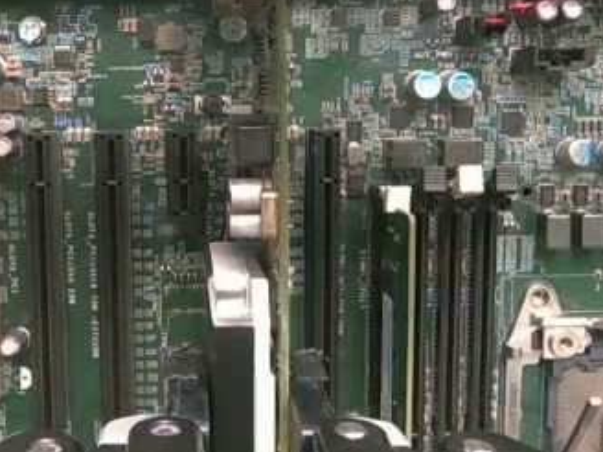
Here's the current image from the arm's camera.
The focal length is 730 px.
Which one is deeper in the image, the point at (434,423) or the point at (26,116)?
the point at (434,423)
what depth is the motherboard at pixel (478,67) at
21.9 cm
what depth is the point at (302,304) at
22.3 cm
depth of the point at (186,228)
21.5 cm
I want to know how far the point at (160,342) is from the camera.
22.0 cm
